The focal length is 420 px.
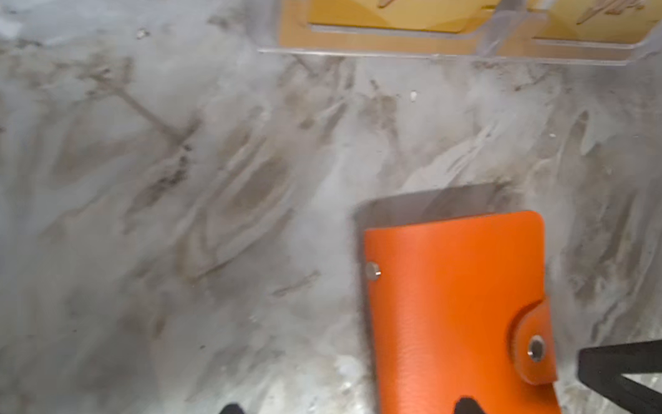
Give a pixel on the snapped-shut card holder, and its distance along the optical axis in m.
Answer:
(457, 308), 0.157 m

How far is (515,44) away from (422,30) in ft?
0.156

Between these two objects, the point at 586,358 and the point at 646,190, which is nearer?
the point at 586,358

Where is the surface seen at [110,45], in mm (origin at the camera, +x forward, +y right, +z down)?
(138, -71, -49)

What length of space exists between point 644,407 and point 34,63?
0.796ft

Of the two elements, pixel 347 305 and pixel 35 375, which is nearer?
pixel 35 375

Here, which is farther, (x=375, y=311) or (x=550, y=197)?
(x=550, y=197)

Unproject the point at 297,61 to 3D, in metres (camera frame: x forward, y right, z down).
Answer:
(0.158, -0.012, -0.052)

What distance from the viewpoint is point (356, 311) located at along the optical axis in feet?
0.534

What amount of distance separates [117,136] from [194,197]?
30 mm

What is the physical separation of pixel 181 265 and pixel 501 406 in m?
0.128

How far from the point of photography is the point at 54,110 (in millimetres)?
133

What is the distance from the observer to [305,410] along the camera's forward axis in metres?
0.156

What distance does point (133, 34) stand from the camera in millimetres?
140

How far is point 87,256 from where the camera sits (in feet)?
0.443

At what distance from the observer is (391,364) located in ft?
0.504

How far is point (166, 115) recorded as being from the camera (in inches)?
5.63

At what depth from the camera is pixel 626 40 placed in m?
0.196
